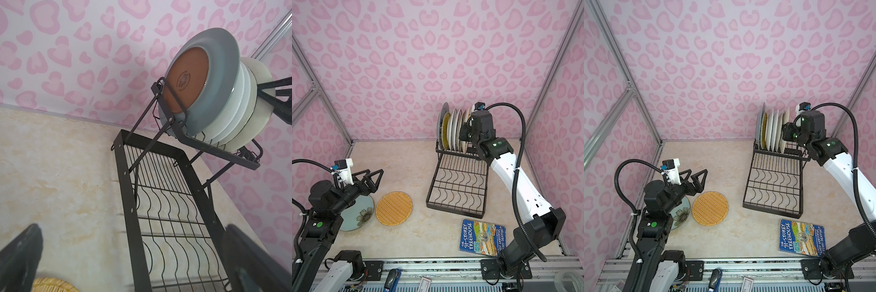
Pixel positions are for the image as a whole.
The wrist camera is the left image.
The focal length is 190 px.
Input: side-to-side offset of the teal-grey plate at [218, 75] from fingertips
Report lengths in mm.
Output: right 156 millimeters
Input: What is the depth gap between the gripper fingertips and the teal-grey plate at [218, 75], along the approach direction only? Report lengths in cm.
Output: roughly 26.6 centimeters
